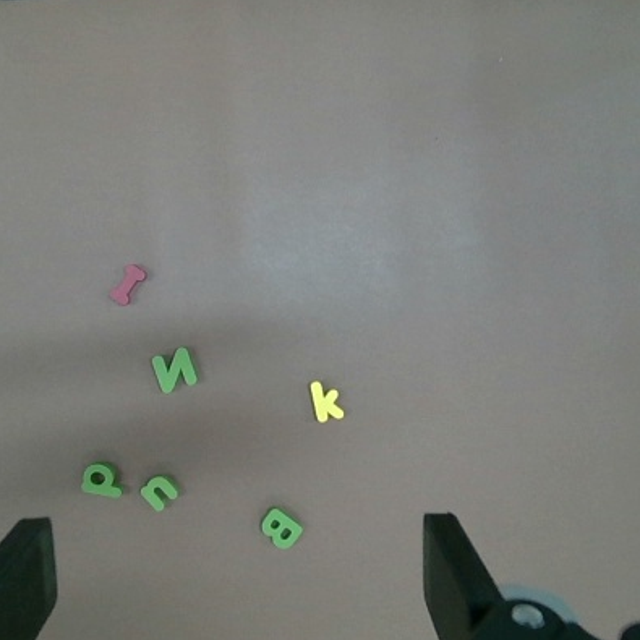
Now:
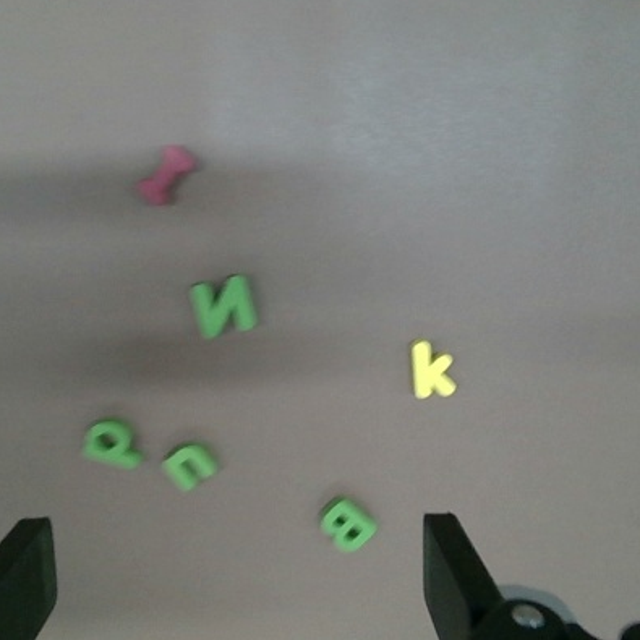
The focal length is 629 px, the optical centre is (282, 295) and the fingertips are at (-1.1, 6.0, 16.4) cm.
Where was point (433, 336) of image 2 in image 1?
[323, 377]
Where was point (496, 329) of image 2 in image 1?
[367, 368]
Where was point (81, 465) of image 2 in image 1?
[79, 499]
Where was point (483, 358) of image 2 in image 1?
[361, 391]
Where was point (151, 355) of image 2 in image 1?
[126, 410]
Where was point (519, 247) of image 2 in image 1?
[373, 309]
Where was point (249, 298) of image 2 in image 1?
[192, 362]
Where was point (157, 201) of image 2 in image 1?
[124, 303]
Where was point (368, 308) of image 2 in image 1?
[276, 362]
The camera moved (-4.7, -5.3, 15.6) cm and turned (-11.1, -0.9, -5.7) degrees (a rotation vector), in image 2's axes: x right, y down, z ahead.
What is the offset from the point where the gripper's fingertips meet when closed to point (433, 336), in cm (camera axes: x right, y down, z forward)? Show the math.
Same point in image 1: (323, 377)
Lens distortion: small
Without the rotation = (323, 377) rotated by (11.1, 0.9, 5.7) degrees = (330, 259)
Shift in x = 330 - 433 = -103 px
Pixels from centre = 330 - 282 = 48 px
Depth = (focal length * move right - pixels from centre * move ahead) / shift = (629 * (-4.7) - 48 * 15.6) / (-103) = (-2956.3 - 748.8) / (-103) = -3705.1 / (-103) = 36.0 cm
Right of the camera = (x - centre x) * depth / focal length = (433 - 282) * 36.0 / 629 = 8.6 cm
Down from the camera = (y - centre y) * depth / focal length = (336 - 295) * 36.0 / 629 = 2.3 cm
From the fingertips = (right, down, depth) - fingertips = (8.6, 2.3, 36.0) - (-1.1, 6.0, 16.4) = (9.7, -3.7, 19.6) cm
Between the fingers? no
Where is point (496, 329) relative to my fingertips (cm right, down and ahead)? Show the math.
Same point in image 1: (367, 368)
Lens distortion: small
Without the rotation = (367, 368) rotated by (11.1, 0.9, 5.7) degrees = (375, 255)
Shift in x = 375 - 496 = -121 px
Pixels from centre = 375 - 282 = 93 px
Depth = (focal length * move right - pixels from centre * move ahead) / shift = (629 * (-4.7) - 93 * 15.6) / (-121) = (-2956.3 - 1450.8) / (-121) = -4407.1 / (-121) = 36.4 cm
Right of the camera = (x - centre x) * depth / focal length = (496 - 282) * 36.4 / 629 = 12.4 cm
Down from the camera = (y - centre y) * depth / focal length = (329 - 295) * 36.4 / 629 = 2.0 cm
From the fingertips = (right, down, depth) - fingertips = (12.4, 2.0, 36.4) - (-1.1, 6.0, 16.4) = (13.5, -4.0, 20.0) cm
Between the fingers? no
